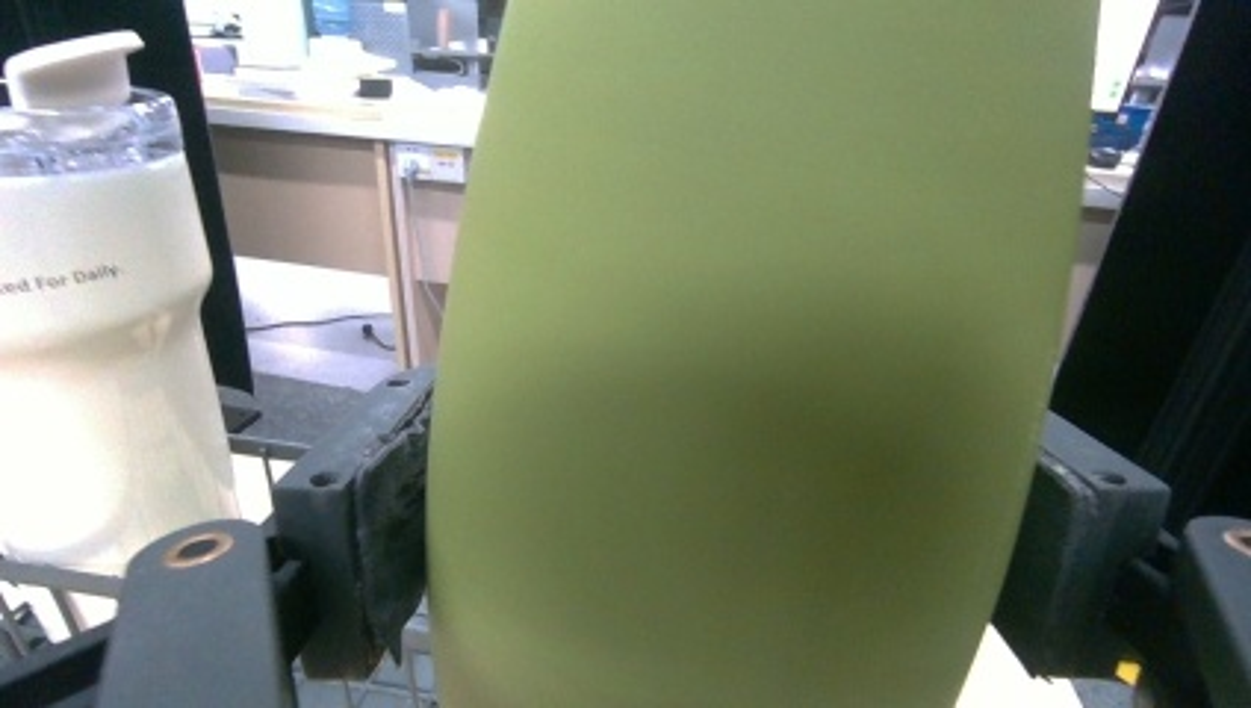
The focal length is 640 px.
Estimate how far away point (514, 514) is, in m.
0.065
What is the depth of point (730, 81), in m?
0.053
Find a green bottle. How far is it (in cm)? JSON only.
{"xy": [768, 355], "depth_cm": 5.5}
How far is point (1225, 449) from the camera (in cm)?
104.4
